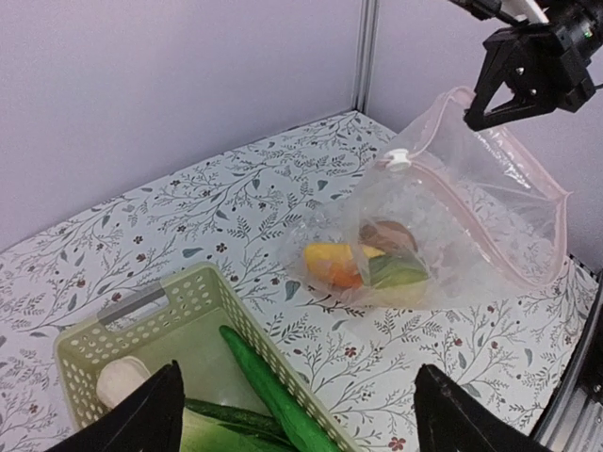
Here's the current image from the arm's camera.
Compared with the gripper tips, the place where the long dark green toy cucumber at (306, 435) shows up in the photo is lower.
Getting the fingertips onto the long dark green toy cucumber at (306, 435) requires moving 0.3 in right, 7.3 in down and 2.9 in forward.
